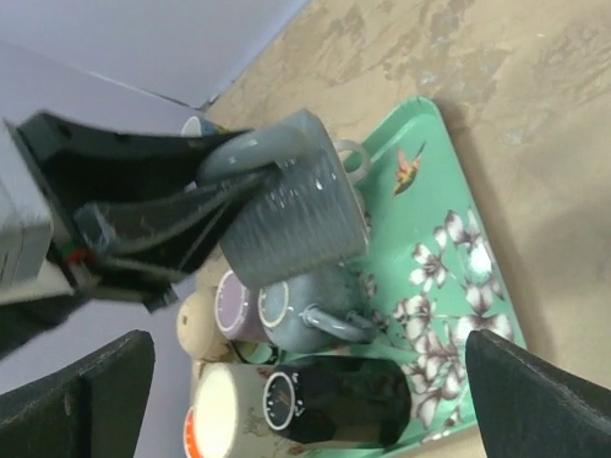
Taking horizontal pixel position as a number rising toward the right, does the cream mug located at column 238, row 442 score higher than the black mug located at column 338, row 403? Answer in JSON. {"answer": "no"}
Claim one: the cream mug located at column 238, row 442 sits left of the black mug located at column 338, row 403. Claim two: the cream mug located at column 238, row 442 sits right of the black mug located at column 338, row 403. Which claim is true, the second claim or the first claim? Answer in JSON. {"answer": "the first claim"}
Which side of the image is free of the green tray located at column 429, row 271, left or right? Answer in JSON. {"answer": "left"}
